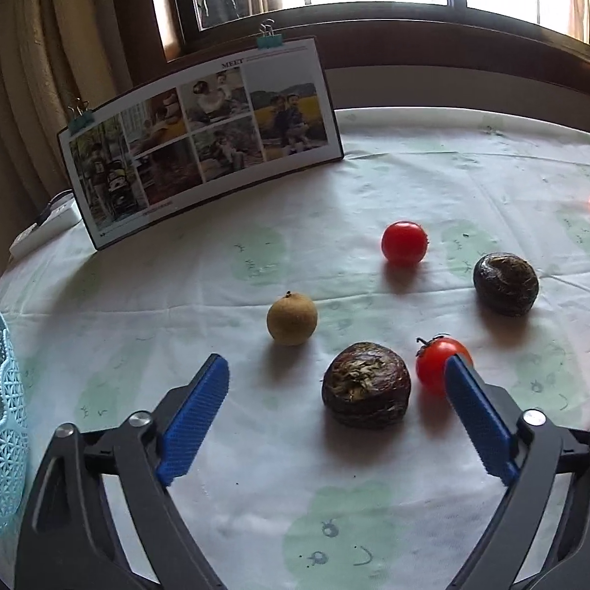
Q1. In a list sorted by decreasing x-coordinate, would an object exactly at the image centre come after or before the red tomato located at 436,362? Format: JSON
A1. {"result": "after"}

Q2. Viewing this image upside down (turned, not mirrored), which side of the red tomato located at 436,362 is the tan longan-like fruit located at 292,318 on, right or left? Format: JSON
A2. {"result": "right"}

